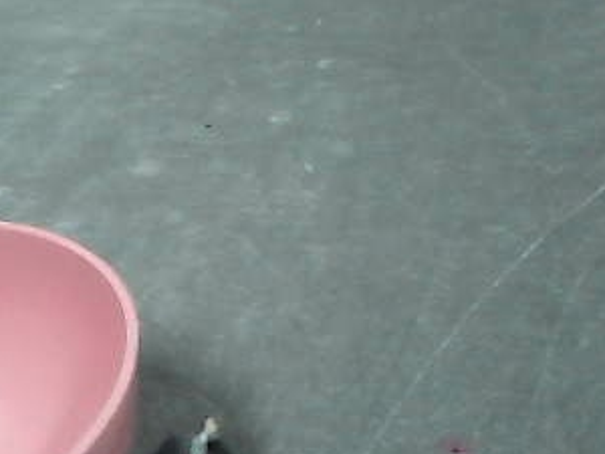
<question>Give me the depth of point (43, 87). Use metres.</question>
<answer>0.578 m</answer>
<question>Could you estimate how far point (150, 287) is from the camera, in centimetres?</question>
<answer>38.0 cm</answer>
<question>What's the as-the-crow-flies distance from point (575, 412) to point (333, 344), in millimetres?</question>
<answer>86 mm</answer>
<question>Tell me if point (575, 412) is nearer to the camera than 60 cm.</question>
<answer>Yes</answer>
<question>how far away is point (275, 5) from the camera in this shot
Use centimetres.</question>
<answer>69.8 cm</answer>
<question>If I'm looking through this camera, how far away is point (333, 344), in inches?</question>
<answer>13.6 in</answer>
